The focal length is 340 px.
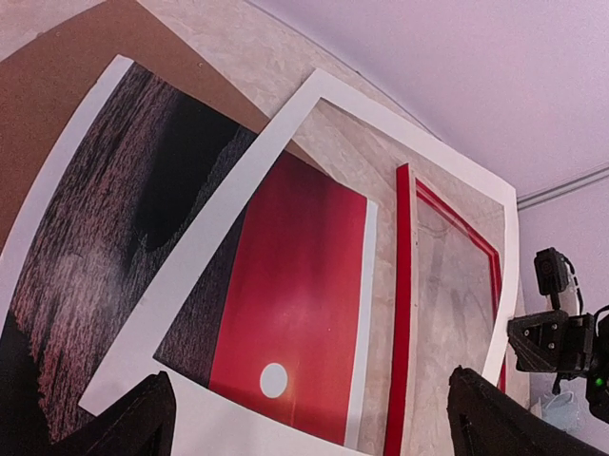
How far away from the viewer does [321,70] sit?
0.397 meters

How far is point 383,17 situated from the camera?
39.2 cm

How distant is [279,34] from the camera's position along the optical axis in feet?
1.205

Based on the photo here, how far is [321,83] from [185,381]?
0.353 m

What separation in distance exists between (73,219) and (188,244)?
0.264 ft

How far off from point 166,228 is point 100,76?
5.20 inches

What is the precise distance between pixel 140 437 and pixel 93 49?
10.66 inches

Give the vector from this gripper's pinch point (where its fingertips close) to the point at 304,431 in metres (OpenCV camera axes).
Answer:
(-0.002, 0.108, 0.135)

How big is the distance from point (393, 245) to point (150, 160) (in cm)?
27.6

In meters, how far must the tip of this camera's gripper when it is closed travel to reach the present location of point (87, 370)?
0.143

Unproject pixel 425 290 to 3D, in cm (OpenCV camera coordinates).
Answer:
(15.2, 7.8, 40.1)

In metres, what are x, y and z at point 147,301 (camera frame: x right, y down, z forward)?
(-0.098, 0.045, 0.190)

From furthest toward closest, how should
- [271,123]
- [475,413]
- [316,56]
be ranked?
[316,56] > [271,123] > [475,413]

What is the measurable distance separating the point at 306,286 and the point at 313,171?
0.371 feet

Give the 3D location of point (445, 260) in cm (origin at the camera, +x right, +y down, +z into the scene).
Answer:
(20.5, 4.7, 46.0)

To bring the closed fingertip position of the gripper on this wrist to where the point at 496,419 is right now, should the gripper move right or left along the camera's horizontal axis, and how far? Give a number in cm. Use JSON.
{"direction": "right", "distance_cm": 4.5}

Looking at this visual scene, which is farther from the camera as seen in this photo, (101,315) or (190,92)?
(190,92)

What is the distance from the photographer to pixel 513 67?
438mm

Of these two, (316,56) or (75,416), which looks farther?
(316,56)

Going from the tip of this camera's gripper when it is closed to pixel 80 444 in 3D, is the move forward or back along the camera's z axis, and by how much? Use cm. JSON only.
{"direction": "back", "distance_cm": 4.3}

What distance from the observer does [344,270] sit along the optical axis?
307 millimetres

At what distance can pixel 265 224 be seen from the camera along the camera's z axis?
0.266 m

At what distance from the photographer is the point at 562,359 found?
266 millimetres

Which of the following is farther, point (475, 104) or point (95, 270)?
point (475, 104)

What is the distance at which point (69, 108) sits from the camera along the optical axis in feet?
0.607

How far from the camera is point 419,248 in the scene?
41.7cm

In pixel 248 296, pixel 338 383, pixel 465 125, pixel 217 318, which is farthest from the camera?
pixel 465 125
